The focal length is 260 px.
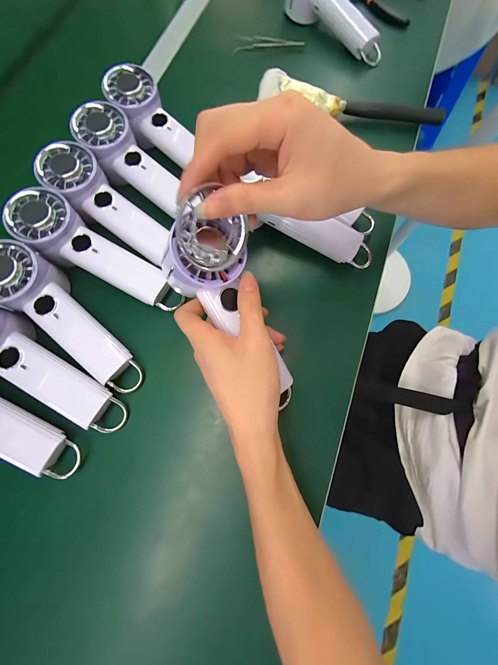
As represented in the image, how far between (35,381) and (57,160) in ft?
0.777

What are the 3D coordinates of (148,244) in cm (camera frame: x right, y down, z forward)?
(-11.5, -10.1, 30.4)

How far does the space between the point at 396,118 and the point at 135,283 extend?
418 mm

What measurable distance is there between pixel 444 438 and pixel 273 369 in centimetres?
26.9

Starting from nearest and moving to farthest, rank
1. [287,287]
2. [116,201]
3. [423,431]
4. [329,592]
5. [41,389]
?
[329,592] < [41,389] < [116,201] < [423,431] < [287,287]

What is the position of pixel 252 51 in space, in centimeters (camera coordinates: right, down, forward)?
(0.6, -44.2, 41.8)

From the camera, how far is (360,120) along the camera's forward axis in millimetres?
378

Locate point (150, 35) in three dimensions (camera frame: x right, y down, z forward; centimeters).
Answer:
(-42.5, -128.2, 114.3)

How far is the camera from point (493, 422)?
290mm

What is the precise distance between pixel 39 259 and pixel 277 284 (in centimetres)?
31.1

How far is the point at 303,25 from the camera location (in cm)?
44.2

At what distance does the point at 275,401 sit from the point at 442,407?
0.260 m

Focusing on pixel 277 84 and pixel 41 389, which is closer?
pixel 41 389

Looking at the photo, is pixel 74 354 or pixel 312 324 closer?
pixel 74 354

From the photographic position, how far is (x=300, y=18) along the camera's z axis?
17.11 inches

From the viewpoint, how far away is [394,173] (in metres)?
0.189

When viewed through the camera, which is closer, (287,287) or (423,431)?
(423,431)

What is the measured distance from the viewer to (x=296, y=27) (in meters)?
0.449

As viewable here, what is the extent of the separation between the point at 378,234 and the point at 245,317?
9.45 inches

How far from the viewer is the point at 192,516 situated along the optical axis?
0.846 ft

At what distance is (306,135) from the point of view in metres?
0.158

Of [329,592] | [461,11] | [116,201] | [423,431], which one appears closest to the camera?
[329,592]

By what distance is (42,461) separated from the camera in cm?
24.9
